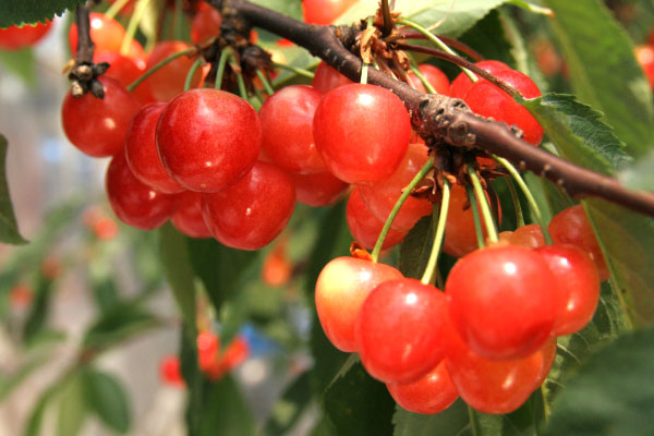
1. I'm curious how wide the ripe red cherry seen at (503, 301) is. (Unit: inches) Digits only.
0.9
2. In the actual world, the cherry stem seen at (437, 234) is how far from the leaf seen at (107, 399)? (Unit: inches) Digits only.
21.7
